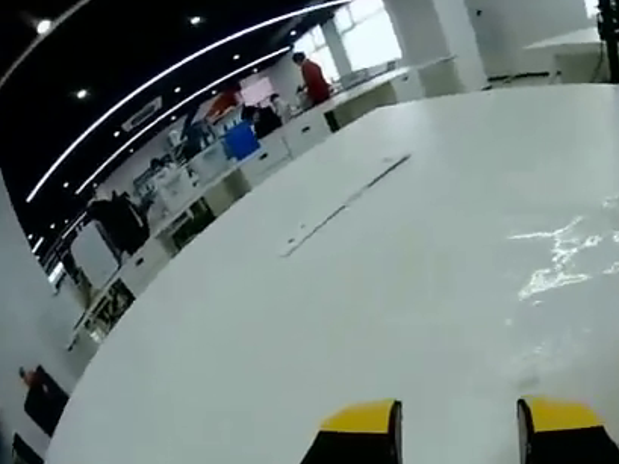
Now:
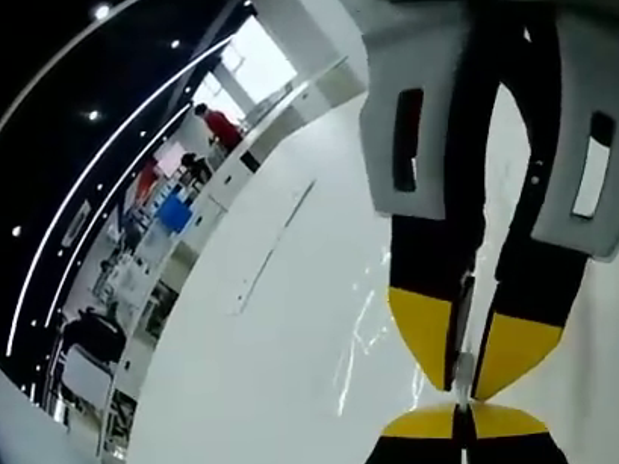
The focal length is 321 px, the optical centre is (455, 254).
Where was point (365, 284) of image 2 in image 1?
[458, 276]
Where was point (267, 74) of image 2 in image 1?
[372, 47]
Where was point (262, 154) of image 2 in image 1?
[346, 119]
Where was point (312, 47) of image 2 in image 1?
[425, 36]
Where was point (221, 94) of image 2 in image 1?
[323, 50]
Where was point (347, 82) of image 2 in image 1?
[448, 79]
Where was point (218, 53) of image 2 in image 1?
[333, 10]
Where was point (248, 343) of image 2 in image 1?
[286, 291]
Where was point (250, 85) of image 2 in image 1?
[353, 51]
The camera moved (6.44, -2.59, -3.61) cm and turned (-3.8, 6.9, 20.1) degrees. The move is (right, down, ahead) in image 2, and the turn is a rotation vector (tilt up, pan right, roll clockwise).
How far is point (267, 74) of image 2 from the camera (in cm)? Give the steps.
Match in image 1: (372, 47)
Lens distortion: too large to triangulate
Estimated depth ≈ 424.1 cm
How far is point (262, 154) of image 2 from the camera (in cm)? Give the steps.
Match in image 1: (346, 119)
Lens distortion: too large to triangulate
Estimated depth ≈ 307.0 cm
